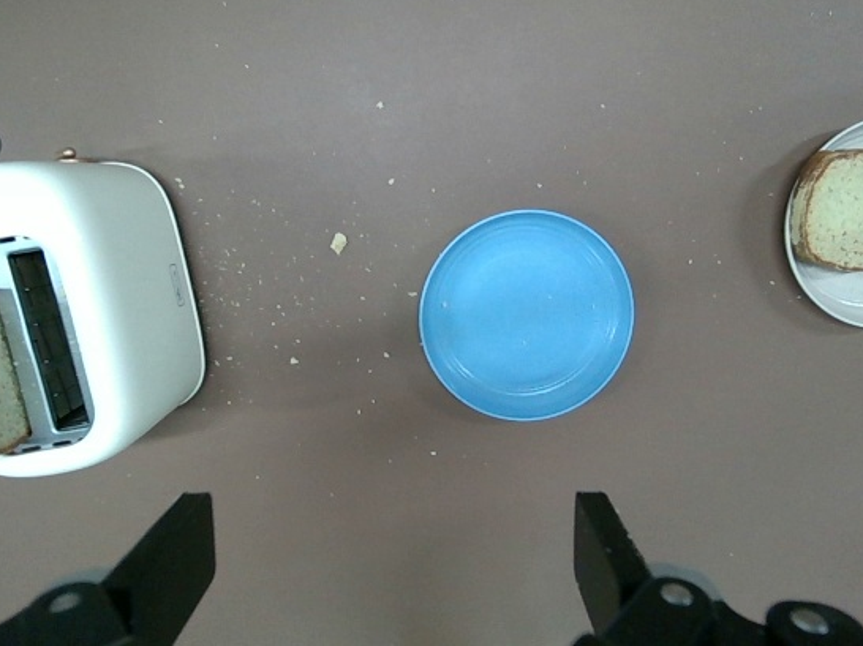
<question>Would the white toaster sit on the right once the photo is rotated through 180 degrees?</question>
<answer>Yes</answer>
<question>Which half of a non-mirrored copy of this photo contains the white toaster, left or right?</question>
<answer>Left</answer>
